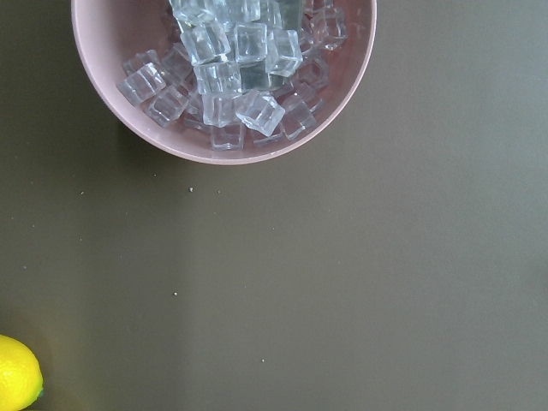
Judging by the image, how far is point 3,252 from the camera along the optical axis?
1.187 ft

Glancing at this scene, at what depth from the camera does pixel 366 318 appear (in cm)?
38.1

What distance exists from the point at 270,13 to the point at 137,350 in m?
0.32

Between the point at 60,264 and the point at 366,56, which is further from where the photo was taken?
the point at 60,264

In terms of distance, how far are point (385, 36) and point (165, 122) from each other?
21.1 cm

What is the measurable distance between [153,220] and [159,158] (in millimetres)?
57

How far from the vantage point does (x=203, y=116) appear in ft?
0.94

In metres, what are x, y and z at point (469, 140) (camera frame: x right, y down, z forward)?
(0.181, -0.059, 0.369)

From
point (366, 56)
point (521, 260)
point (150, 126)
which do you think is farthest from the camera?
point (521, 260)

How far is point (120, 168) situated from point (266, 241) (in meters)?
0.15

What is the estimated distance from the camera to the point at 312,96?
30.2 centimetres

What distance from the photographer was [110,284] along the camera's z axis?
14.51 inches

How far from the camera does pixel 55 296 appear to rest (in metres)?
0.37

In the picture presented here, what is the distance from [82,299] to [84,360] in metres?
0.06

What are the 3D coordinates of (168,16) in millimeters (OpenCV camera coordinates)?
(-88, -155, 326)

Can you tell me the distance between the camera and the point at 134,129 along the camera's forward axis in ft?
0.86

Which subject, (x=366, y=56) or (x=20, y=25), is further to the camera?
(x=20, y=25)

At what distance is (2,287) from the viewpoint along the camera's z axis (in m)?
0.36

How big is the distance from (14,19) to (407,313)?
447mm

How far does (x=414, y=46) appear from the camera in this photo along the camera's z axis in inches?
14.13

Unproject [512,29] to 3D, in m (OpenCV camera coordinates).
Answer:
(0.217, -0.160, 0.361)

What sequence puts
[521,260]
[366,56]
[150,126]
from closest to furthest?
1. [366,56]
2. [150,126]
3. [521,260]
